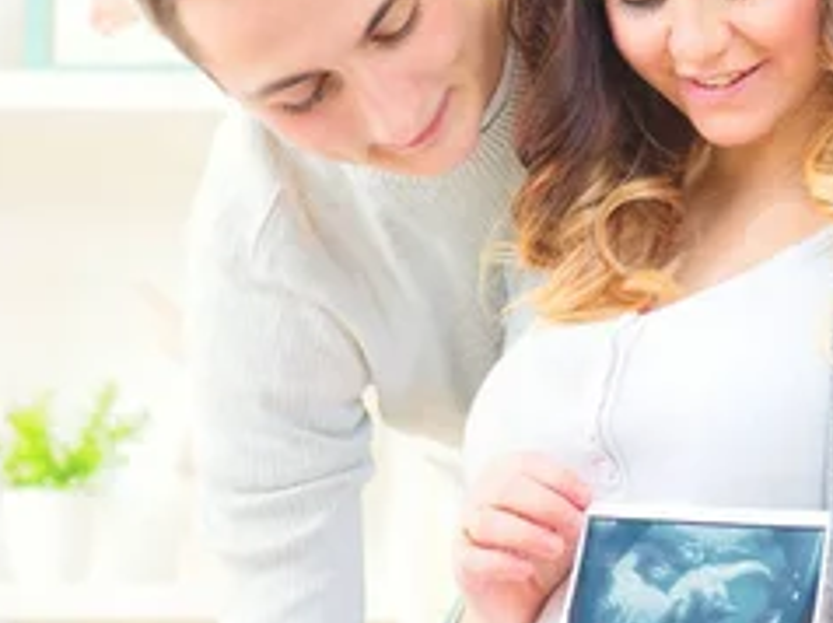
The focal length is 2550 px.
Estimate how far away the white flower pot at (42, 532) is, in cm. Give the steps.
Edge pixels: (47, 489), (47, 588)
True span ~ 11.1 cm
Span in the image = 588 - 489 = 99 px
Distance = focal length * true span / span in the image = 2550 * 11.1 / 99 = 285.9 cm
